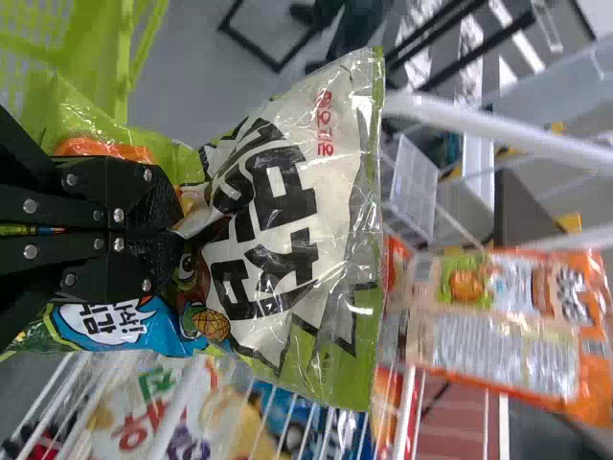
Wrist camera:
sensor-to-point at (592, 322) distance ... 33.4 centimeters
distance camera to the point at (301, 261) ... 14.5 centimeters
the point at (278, 207) depth value ... 14.4 centimeters
